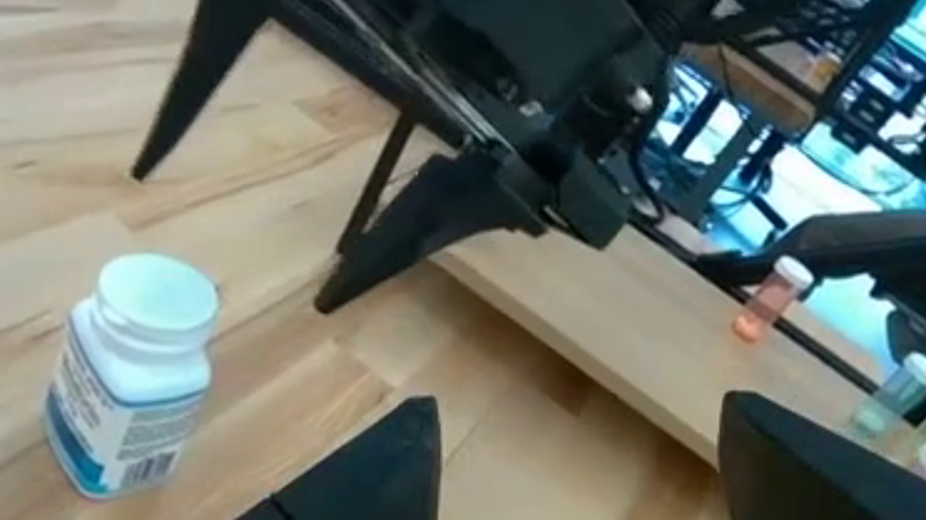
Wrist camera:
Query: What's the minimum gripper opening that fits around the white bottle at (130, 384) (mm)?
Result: Roughly 52 millimetres.
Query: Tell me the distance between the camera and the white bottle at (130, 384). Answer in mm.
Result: Roughly 267 millimetres.
